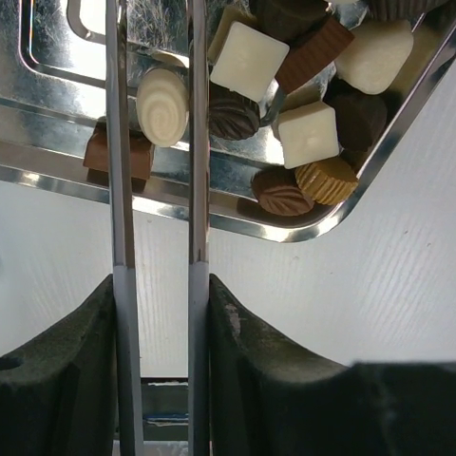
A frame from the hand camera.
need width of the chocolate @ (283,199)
0.9 inches
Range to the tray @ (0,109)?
8.6 inches
